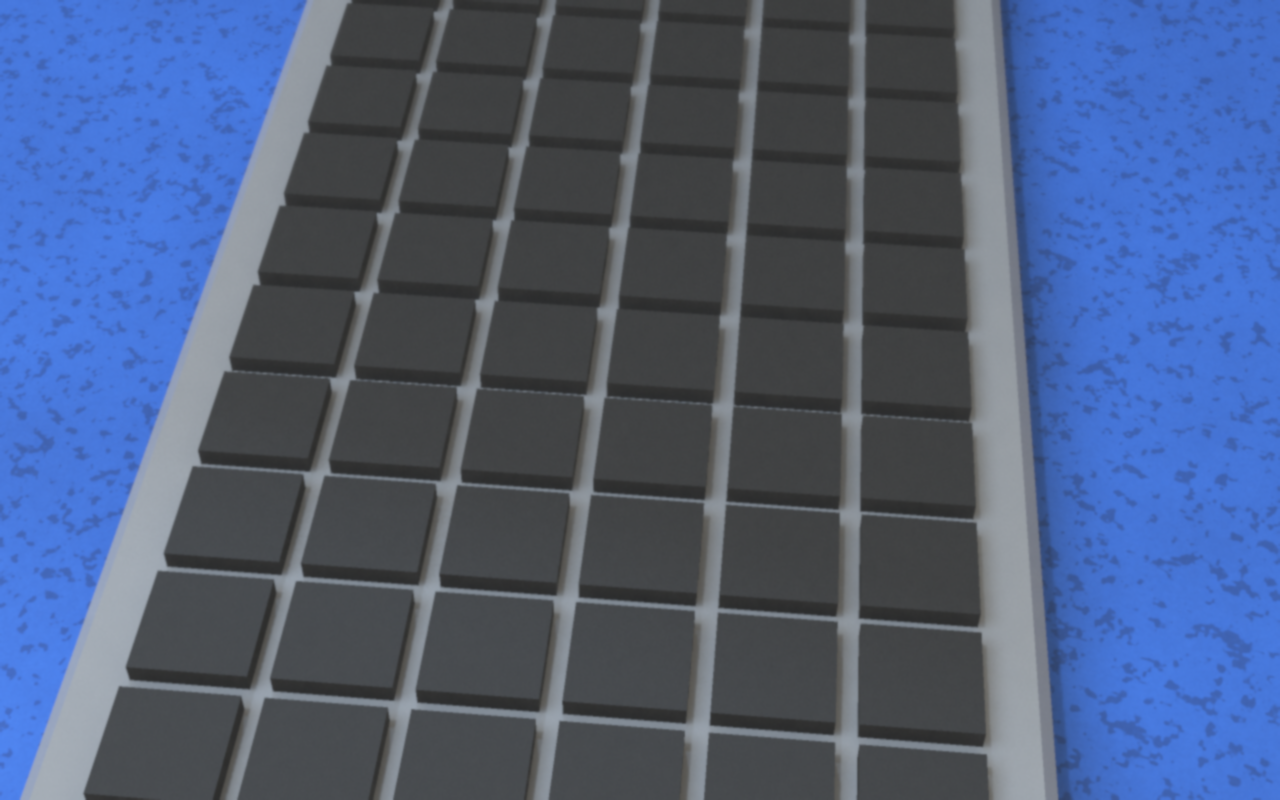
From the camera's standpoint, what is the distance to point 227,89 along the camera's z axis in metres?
0.359

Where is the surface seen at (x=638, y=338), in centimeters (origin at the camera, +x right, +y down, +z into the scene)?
(0.0, -0.9, 29.0)

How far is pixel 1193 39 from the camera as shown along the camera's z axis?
373mm

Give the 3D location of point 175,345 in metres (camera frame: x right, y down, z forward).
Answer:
(-0.076, -0.009, 0.312)

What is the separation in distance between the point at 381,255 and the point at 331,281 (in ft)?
0.036

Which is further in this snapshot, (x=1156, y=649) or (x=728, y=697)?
(x=1156, y=649)

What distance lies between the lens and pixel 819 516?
266 mm

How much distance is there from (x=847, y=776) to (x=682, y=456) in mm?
55

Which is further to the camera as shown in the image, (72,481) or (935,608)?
(72,481)

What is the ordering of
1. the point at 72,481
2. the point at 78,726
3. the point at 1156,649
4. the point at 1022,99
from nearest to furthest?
the point at 78,726 < the point at 1156,649 < the point at 72,481 < the point at 1022,99

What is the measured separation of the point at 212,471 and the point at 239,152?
9.5 cm

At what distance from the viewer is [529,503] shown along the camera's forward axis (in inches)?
10.51

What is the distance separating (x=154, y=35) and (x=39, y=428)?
0.104 metres

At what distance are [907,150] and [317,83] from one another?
0.104 m

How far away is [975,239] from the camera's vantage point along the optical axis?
1.019 feet

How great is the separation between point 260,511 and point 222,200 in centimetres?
9.0

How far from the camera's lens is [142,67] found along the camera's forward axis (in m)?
0.364

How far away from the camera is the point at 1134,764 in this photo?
0.258 meters

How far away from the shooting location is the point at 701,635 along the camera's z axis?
255 mm

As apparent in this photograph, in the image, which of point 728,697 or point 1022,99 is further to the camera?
point 1022,99

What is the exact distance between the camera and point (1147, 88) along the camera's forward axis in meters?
0.362

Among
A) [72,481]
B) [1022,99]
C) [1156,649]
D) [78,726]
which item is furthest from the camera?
[1022,99]

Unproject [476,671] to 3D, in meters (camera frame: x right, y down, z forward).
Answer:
(-0.021, 0.035, 0.247)
